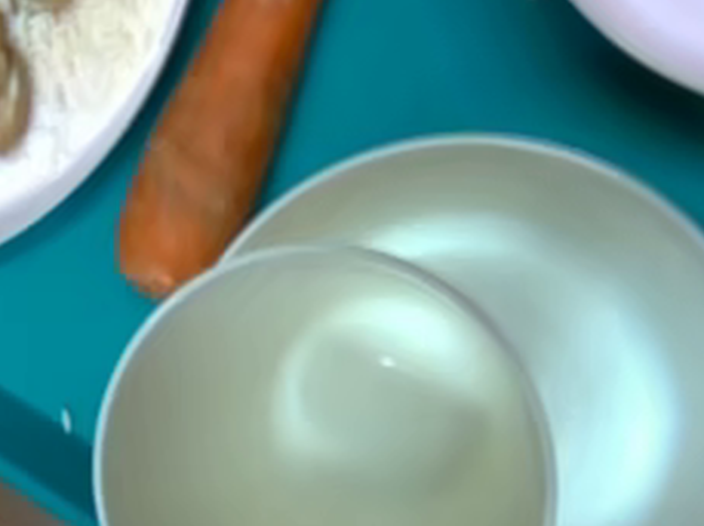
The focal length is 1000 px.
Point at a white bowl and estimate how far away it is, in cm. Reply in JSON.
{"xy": [324, 456], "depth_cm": 18.8}
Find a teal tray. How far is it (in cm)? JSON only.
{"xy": [453, 47], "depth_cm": 23.3}
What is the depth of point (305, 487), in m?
0.188
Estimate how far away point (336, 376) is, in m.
0.184
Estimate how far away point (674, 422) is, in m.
0.201
